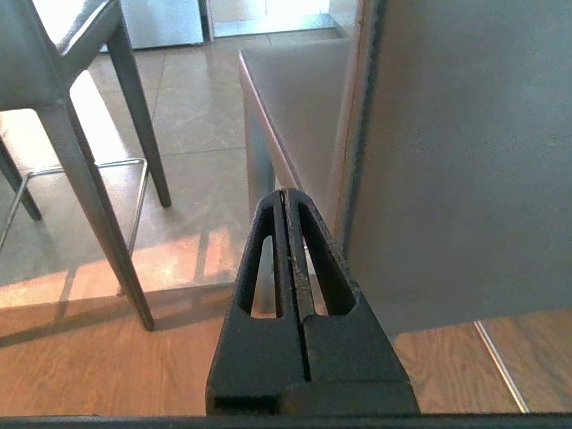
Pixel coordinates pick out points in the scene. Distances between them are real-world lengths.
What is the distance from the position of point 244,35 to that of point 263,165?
1.839 meters

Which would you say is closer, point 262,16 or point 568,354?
point 568,354

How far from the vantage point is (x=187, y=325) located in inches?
31.71

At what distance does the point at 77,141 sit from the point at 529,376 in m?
0.872

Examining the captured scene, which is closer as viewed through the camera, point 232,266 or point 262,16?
point 232,266

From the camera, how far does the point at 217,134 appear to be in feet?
4.478

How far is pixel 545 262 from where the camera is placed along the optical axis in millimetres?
202

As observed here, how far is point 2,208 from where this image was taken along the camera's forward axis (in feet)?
3.540

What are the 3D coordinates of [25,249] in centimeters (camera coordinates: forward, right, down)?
(95.2, -69.0, 9.4)

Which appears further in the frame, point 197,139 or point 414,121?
point 197,139

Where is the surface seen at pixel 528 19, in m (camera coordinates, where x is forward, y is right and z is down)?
(0.116, 0.070, -0.057)

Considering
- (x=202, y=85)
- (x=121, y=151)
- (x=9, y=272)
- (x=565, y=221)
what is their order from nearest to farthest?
(x=565, y=221) < (x=9, y=272) < (x=121, y=151) < (x=202, y=85)

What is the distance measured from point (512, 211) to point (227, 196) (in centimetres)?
98.8

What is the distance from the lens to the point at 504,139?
144 millimetres

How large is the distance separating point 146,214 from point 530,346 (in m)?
0.959

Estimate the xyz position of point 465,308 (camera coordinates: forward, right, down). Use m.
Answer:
(0.219, 0.099, 0.052)

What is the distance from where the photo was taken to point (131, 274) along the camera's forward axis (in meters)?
0.682

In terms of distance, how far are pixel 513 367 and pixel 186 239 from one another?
2.505ft

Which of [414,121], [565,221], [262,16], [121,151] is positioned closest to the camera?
[414,121]

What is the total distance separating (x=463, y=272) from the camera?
0.195 meters

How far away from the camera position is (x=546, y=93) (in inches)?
5.28

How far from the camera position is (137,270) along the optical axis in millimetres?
912

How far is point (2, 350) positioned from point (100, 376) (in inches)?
9.23
